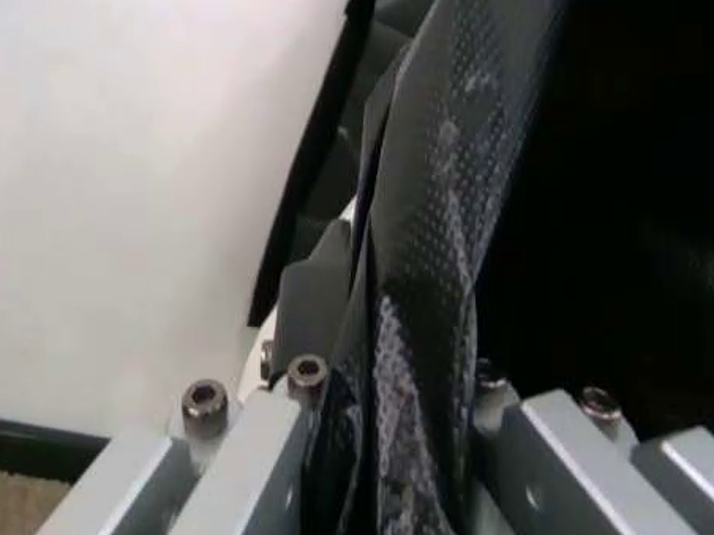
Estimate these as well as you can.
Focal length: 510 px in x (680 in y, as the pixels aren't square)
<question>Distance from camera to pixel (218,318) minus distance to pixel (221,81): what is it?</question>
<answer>9.8 centimetres</answer>
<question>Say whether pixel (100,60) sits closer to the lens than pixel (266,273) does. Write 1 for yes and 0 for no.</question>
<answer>1</answer>
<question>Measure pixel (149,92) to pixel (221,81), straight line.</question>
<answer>5.2 centimetres</answer>
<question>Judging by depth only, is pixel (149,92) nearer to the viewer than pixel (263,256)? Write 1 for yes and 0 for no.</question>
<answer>1</answer>
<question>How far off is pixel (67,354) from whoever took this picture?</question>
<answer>44.0 centimetres</answer>
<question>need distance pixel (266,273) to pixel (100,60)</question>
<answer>17.6 centimetres</answer>
